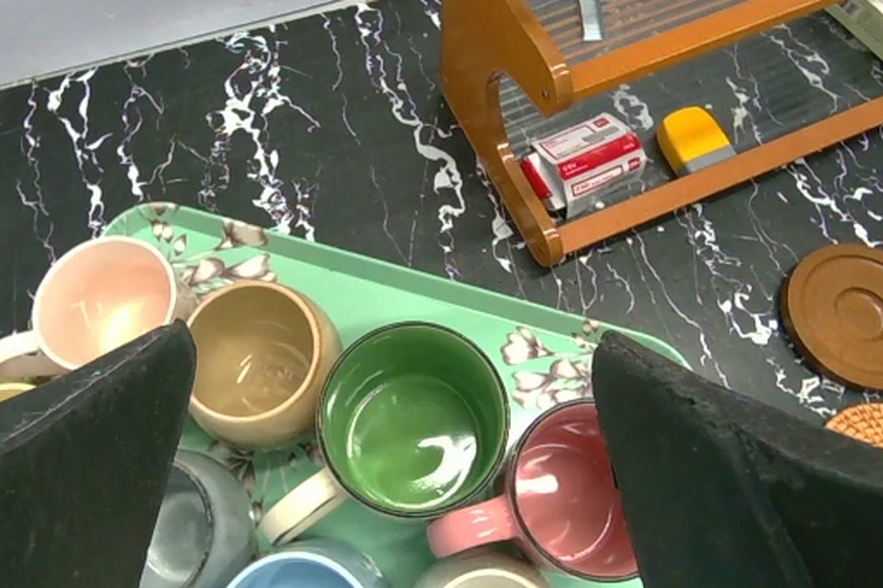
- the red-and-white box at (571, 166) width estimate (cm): 5.6
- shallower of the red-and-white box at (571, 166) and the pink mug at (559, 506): pink mug
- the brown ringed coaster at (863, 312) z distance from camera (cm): 47.5
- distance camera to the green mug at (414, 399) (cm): 45.4
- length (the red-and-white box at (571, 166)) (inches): 3.3
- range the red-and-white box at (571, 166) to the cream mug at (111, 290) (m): 0.336
